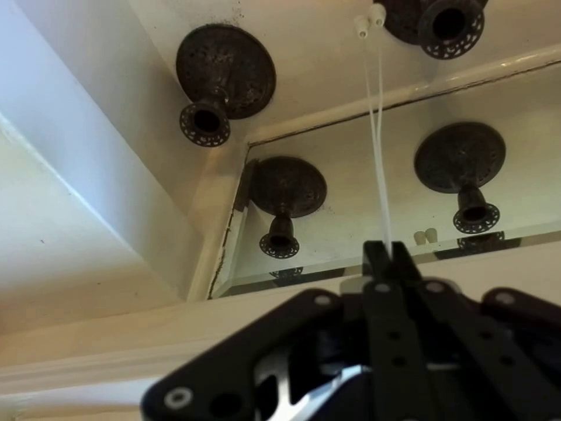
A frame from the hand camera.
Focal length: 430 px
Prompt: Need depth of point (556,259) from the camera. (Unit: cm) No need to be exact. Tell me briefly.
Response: The camera is separated from point (556,259) by 22 centimetres.

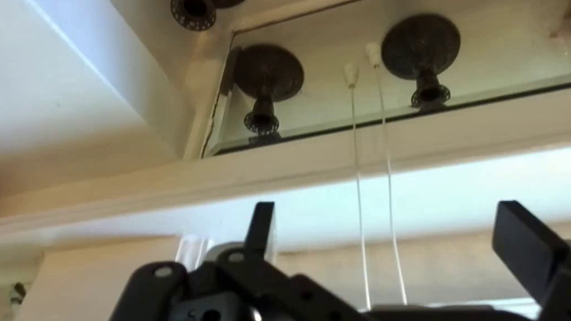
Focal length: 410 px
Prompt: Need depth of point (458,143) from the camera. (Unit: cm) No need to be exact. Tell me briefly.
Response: The camera is separated from point (458,143) by 23 centimetres.

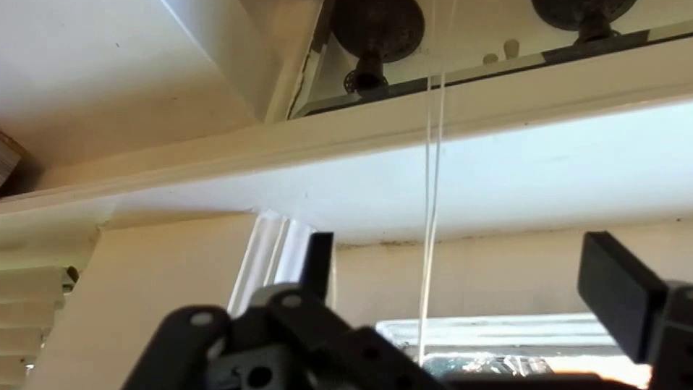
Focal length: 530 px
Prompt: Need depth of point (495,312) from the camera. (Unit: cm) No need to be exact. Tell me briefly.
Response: The camera is separated from point (495,312) by 27 centimetres.

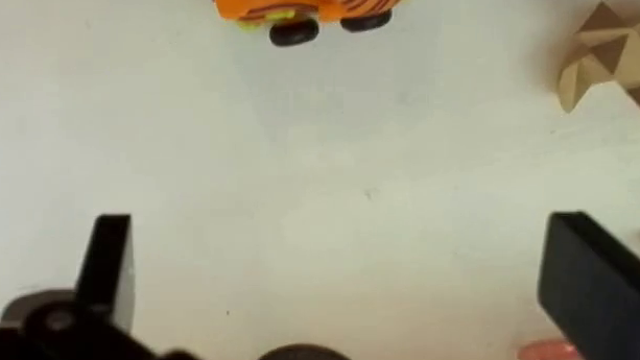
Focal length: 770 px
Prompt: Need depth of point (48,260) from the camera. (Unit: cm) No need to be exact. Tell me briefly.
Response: The camera is separated from point (48,260) by 53 centimetres.

